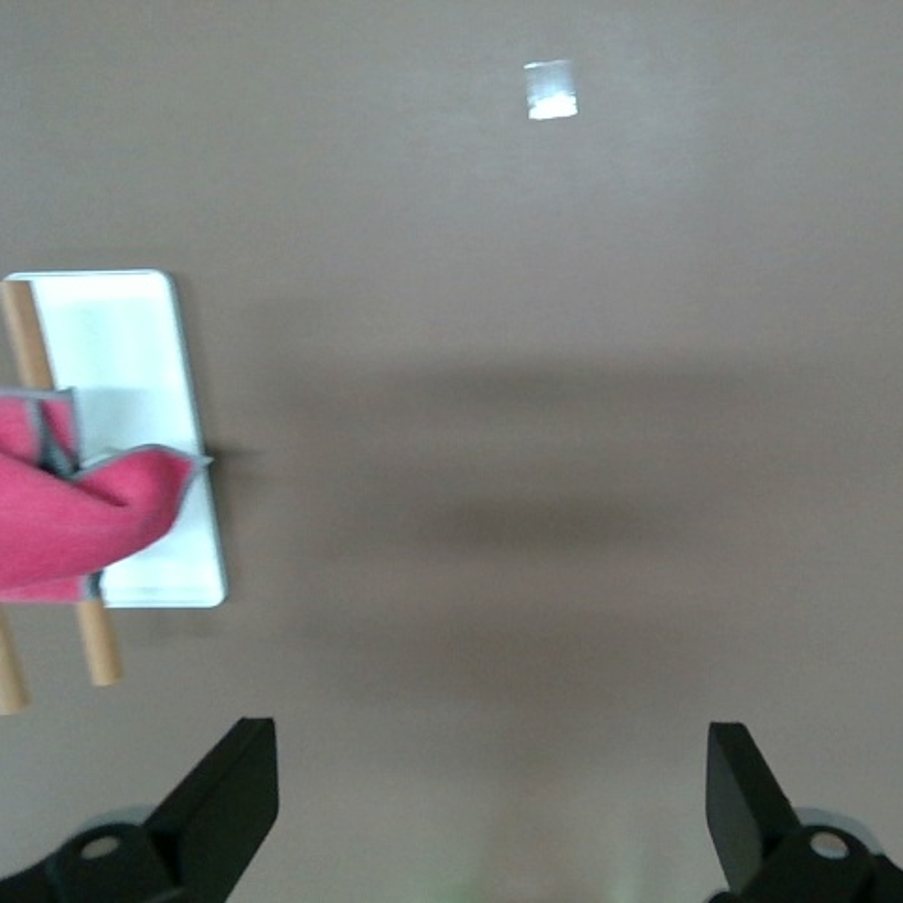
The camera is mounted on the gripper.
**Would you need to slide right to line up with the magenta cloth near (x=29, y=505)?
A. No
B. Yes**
A

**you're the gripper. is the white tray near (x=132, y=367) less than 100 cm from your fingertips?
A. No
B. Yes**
B

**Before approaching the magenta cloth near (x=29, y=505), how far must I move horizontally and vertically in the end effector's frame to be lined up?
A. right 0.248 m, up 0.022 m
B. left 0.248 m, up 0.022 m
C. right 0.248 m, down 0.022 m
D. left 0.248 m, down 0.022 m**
B

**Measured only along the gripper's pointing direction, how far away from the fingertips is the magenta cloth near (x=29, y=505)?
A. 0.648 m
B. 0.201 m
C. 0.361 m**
B

